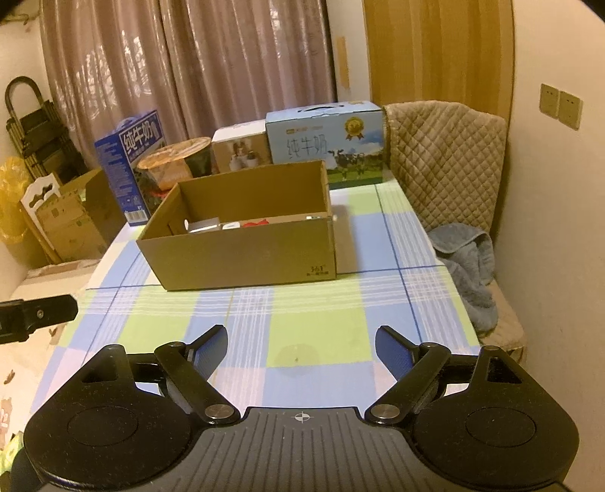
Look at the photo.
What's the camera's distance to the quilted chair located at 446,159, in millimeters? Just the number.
716

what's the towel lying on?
it's draped on the seat of the chair beside the table.

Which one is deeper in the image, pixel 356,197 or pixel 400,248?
pixel 356,197

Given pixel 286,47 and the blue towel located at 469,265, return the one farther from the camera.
pixel 286,47

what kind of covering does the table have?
it has a checked tablecloth in pale blue, green and white.

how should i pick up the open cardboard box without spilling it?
keep it level and support both ends

